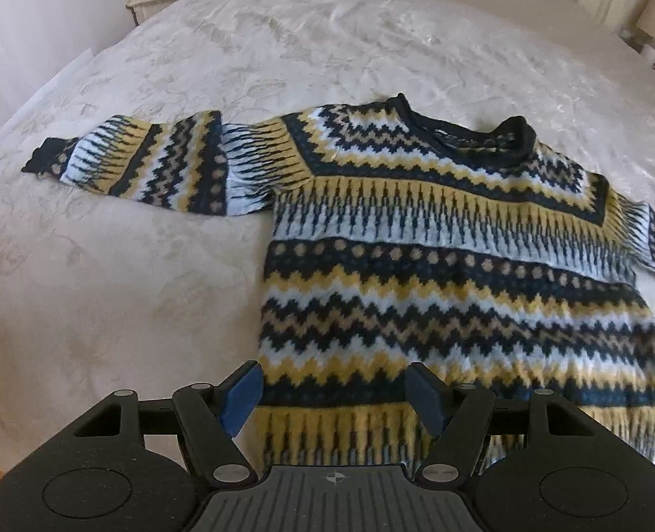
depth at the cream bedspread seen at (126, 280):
27.4 cm.
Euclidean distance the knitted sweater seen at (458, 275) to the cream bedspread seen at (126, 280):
28.4 cm.
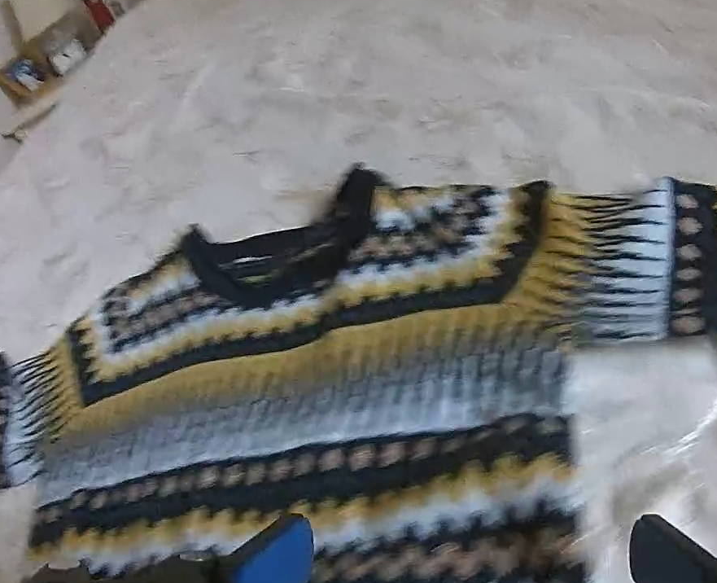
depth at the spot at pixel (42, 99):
143.0 cm.
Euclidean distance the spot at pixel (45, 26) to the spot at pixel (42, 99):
22.5 cm.
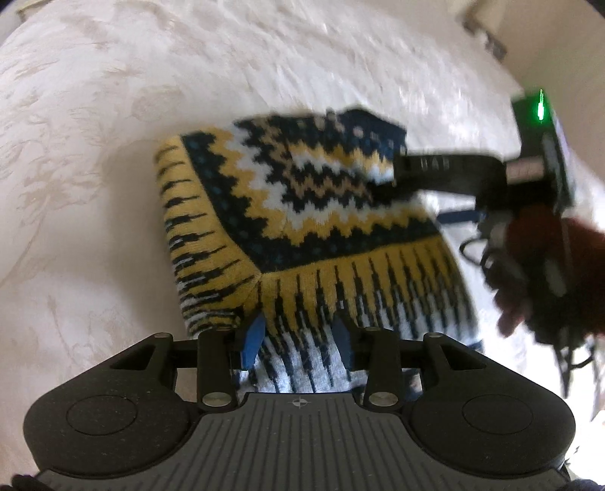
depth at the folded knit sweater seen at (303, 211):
17.7 cm.
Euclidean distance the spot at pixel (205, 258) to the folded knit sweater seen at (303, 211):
6.8 cm.
